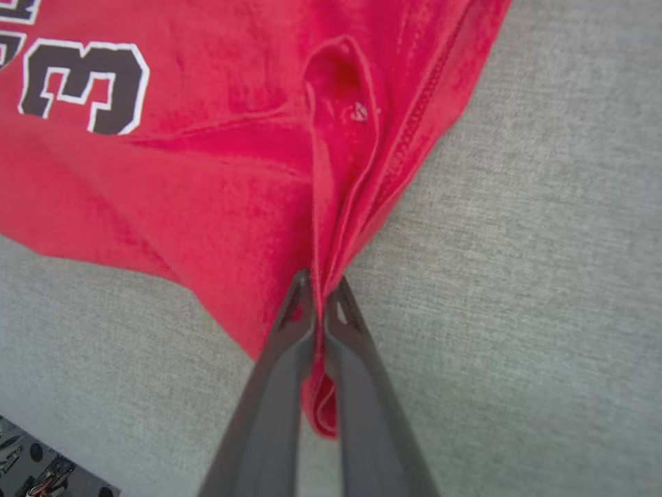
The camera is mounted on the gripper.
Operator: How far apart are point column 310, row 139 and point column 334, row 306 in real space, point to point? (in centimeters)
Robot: 6.0 centimeters
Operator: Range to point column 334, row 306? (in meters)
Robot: 0.092 meters
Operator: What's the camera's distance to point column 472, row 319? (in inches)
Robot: 4.4 inches
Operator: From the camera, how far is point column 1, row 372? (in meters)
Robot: 0.172 meters
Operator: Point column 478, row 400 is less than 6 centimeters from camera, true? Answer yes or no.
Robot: No
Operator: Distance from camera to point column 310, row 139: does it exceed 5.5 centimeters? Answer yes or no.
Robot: Yes
